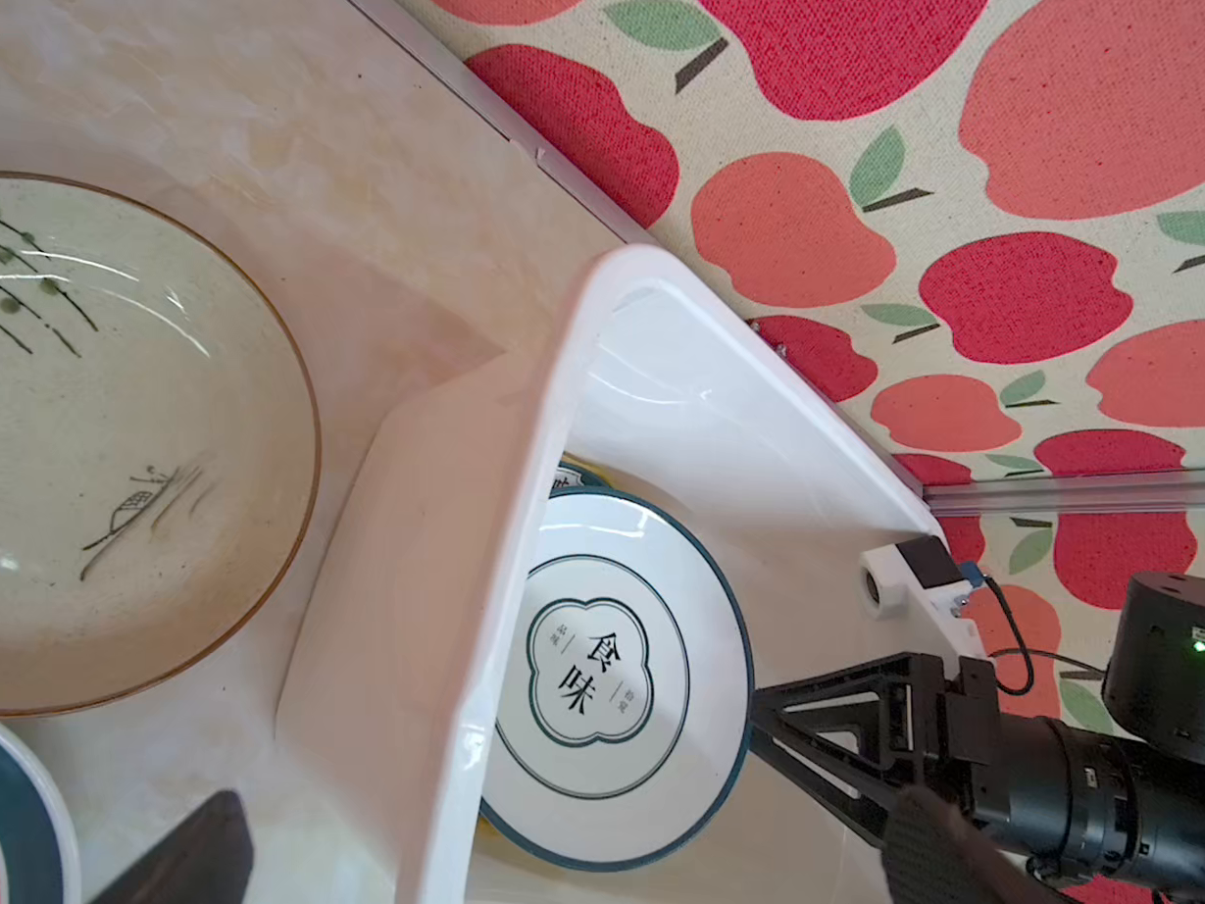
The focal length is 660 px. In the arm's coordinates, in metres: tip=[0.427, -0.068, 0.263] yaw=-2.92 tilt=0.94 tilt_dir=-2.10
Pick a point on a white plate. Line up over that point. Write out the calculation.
White plate: at (615, 761)
Going straight down, the gripper lands at: (185, 657)
Error right in the picture ≈ 0.144 m
Error up in the picture ≈ -0.045 m
Picture right, in the arm's axes = (cos(yaw), sin(yaw)) = (cos(-2.92), sin(-2.92)) = (-0.976, -0.220)
Picture up, in the arm's axes = (-sin(yaw), cos(yaw)) = (0.220, -0.976)
Move = error right × picture right + error up × picture up = 0.144 × (-0.976, -0.220) + (-0.045) × (0.220, -0.976) = (-0.150, 0.012) m
Target = tip + move = (0.427, -0.068) + (-0.150, 0.012) = (0.277, -0.056) m
Distance to move = √((-0.150)² + 0.012²) = 0.150 m
Lined up to begin with (within 0.02 m)? 0.150 ≥ 0.02, so no
